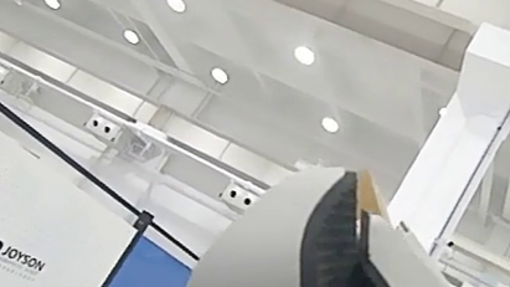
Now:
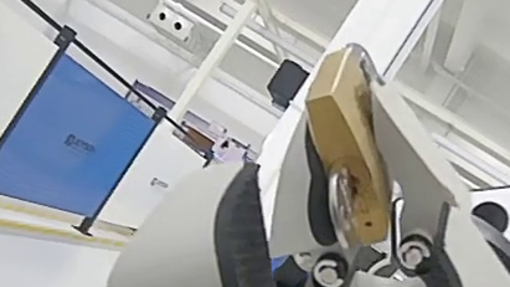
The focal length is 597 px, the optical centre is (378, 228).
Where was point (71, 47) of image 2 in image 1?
[148, 230]
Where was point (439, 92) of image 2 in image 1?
[500, 242]
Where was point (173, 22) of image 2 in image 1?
[242, 199]
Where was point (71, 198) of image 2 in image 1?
out of view
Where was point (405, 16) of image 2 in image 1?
[458, 174]
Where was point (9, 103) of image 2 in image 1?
[91, 285]
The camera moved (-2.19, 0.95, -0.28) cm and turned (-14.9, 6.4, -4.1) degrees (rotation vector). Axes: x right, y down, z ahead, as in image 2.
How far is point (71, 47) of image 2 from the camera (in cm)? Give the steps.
Match in image 1: (148, 230)
Lens distortion: too large to triangulate
Depth by eye ≈ 332.7 cm
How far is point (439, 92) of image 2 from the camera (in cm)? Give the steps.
Match in image 1: (500, 242)
Lens distortion: small
Corrected for the turn = (500, 242) rotated by (14.9, -6.4, 4.1) degrees = (438, 92)
Disparity in x = 438 − 439 = -1 px, too small to triangulate
Depth by eye ≈ 923.0 cm
